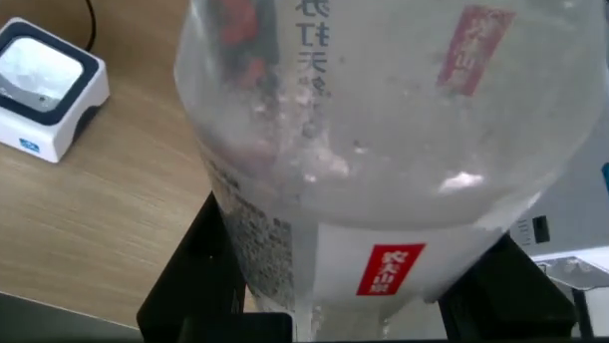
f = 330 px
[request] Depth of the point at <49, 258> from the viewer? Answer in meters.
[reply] Approx. 0.320 m
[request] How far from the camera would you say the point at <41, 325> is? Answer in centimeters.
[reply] Approx. 30.5 cm
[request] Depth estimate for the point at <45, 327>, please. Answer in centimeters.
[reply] Approx. 30.7 cm
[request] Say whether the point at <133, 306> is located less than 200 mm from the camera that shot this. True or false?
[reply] False
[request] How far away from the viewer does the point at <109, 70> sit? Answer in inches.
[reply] Approx. 16.4 in
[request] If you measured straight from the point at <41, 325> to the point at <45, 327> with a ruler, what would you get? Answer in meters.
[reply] Approx. 0.004 m
